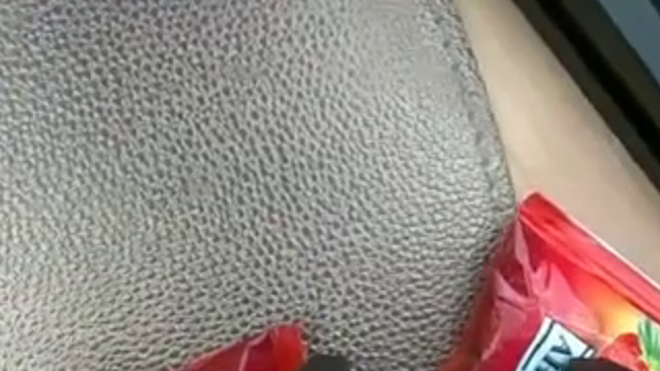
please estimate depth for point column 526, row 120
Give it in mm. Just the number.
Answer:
105
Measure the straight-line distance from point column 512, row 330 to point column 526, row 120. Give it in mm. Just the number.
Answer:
33
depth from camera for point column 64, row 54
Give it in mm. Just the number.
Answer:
98
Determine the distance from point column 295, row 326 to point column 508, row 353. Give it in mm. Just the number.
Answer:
33
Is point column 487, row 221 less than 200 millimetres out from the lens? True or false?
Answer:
True
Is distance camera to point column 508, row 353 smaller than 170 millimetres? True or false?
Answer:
True
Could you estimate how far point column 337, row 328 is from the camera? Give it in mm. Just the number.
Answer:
101
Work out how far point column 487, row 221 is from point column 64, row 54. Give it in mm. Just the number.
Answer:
66
